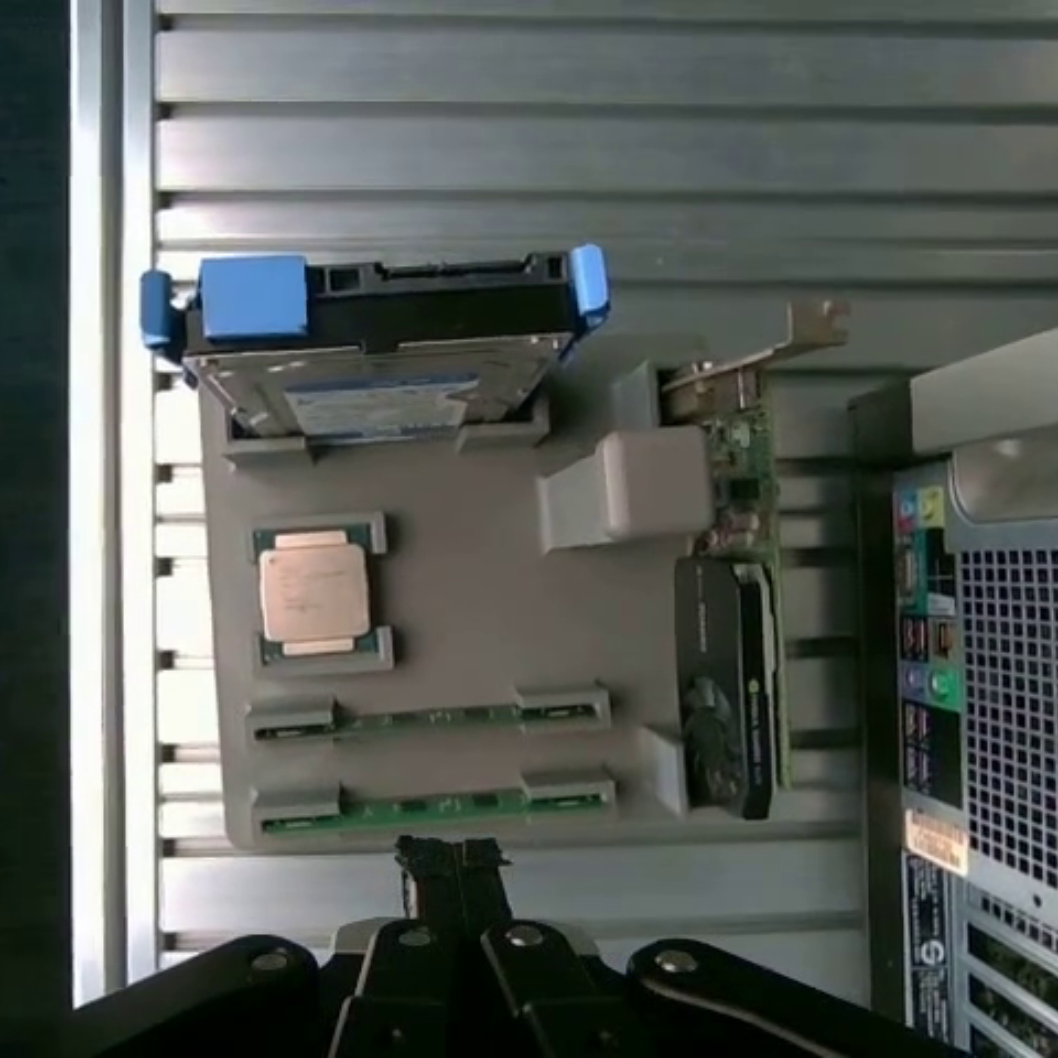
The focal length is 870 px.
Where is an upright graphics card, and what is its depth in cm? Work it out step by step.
Location: (732, 662)
Edge pixels: (723, 561), (734, 814)
Span in the image = sqrt((734 - 723)**2 + (814 - 561)**2) = 253 px
Actual span ~ 9.0 cm
Depth = focal length * actual span / span in the image = 870 * 9.0 / 253 = 30.9 cm
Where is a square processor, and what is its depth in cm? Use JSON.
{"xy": [316, 596], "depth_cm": 35.0}
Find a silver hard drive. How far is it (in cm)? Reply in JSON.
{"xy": [369, 351], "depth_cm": 22.1}
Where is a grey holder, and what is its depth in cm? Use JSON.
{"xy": [378, 649], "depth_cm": 35.4}
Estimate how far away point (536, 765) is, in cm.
36.3
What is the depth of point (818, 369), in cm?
38.9
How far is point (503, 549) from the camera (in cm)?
36.6
